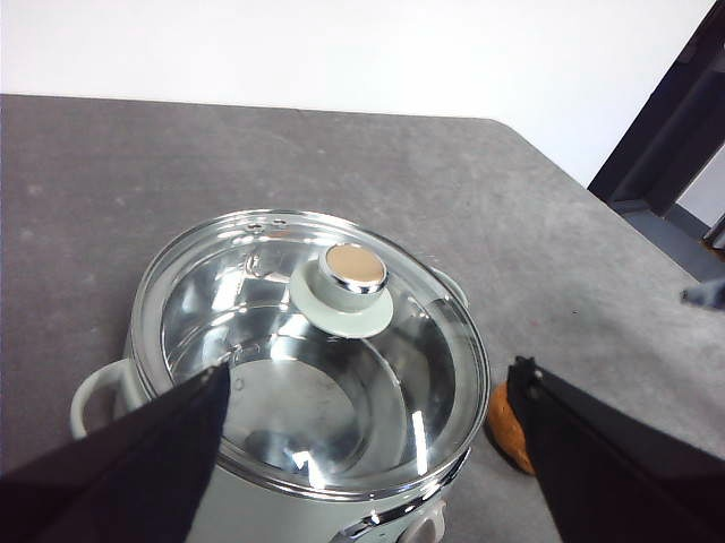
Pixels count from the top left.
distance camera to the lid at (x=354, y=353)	45 centimetres
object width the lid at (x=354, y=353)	23 centimetres
